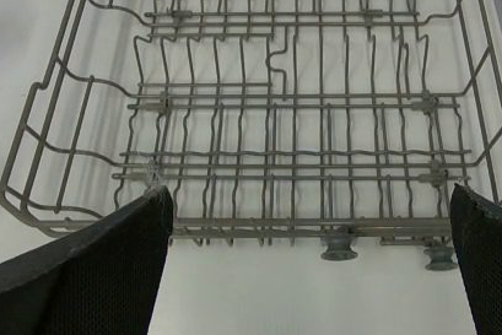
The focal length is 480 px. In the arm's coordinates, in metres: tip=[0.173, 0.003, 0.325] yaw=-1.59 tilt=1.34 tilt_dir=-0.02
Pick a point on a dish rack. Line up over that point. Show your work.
Dish rack: pixel (273, 53)
Where the gripper would land: (315, 312)
Error right in the image ~ -0.045 m
Error up in the image ~ 0.285 m
Image right, in the arm's axes = (cos(yaw), sin(yaw)) = (cos(-1.59), sin(-1.59)) = (-0.019, -1.000)
Image up, in the arm's axes = (-sin(yaw), cos(yaw)) = (1.000, -0.019)
Move = error right * image right + error up * image up = -0.045 * (-0.019, -1.000) + 0.285 * (1.000, -0.019) = (0.286, 0.040) m
New position = tip + move = (0.173, 0.003) + (0.286, 0.040) = (0.459, 0.043) m
Distance to move = sqrt(0.286**2 + 0.040**2) = 0.289 m
Lined up before the move (within 0.02 m)? 0.289 >= 0.02, so no
